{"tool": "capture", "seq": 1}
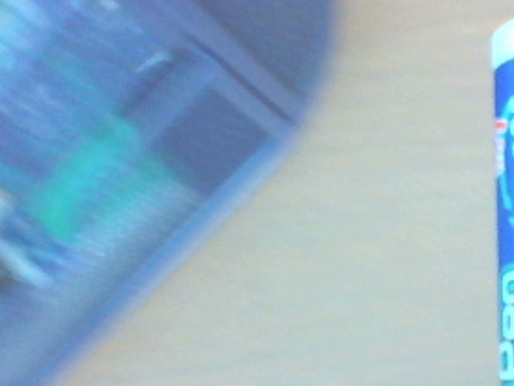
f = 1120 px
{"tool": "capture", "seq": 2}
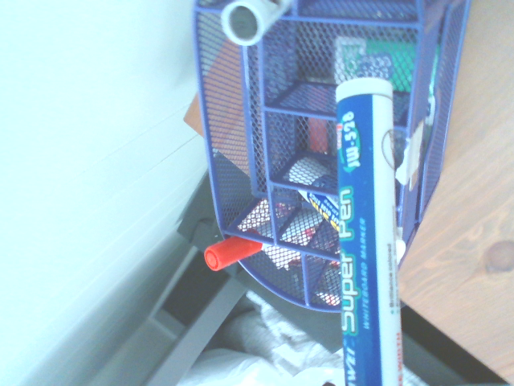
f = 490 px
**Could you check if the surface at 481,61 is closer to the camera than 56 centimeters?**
yes

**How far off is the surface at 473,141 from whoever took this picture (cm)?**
32 centimeters

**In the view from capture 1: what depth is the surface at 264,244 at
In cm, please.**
27 centimeters

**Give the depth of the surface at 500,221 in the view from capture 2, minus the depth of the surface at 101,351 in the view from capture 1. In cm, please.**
5 centimeters

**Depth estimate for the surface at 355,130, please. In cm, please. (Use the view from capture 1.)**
26 centimeters

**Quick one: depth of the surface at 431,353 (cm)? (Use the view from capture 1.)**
25 centimeters

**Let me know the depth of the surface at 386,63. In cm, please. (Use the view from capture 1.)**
27 centimeters

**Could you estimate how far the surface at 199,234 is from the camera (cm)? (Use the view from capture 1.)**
27 centimeters

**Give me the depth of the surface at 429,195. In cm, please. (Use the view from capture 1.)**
26 centimeters

